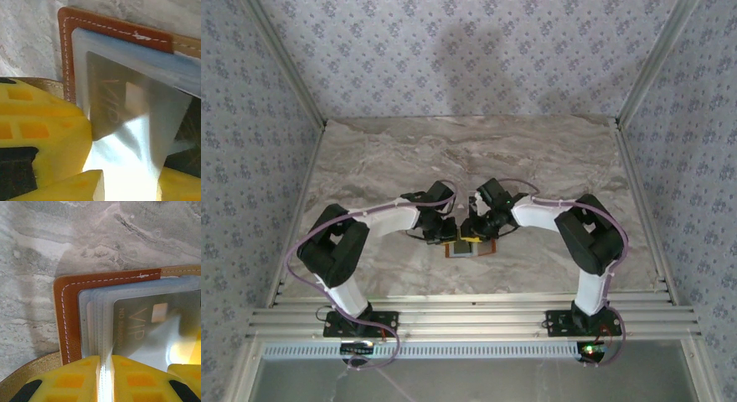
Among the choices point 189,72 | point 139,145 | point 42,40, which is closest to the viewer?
point 189,72

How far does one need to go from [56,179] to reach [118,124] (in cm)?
2.9

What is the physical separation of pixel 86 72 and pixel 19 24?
7.1 centimetres

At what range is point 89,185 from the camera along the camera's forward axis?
7.9cm

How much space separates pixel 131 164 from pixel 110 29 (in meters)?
0.05

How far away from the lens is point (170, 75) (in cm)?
7.3

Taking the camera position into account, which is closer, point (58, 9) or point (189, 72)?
point (189, 72)

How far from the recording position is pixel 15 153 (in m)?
0.08

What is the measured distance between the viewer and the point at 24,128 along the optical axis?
3.90 inches

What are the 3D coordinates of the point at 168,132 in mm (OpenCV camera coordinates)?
(21, 10, 80)

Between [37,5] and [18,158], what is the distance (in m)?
0.08

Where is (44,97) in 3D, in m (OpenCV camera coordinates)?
(-0.025, -0.001, 0.122)

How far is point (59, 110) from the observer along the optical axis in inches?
4.61

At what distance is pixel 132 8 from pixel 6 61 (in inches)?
4.84

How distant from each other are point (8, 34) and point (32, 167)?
0.364ft

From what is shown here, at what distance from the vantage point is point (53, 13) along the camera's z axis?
126 mm

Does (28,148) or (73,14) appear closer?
(28,148)

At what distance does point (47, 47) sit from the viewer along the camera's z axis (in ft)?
0.47

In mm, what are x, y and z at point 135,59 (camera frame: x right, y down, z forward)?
(11, -13, 82)

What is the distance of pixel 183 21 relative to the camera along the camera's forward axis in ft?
0.26

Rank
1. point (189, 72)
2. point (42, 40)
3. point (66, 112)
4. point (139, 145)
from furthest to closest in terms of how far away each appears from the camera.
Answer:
point (42, 40), point (66, 112), point (139, 145), point (189, 72)

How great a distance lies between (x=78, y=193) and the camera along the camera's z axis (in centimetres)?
7.5

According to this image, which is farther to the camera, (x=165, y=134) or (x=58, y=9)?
(x=58, y=9)
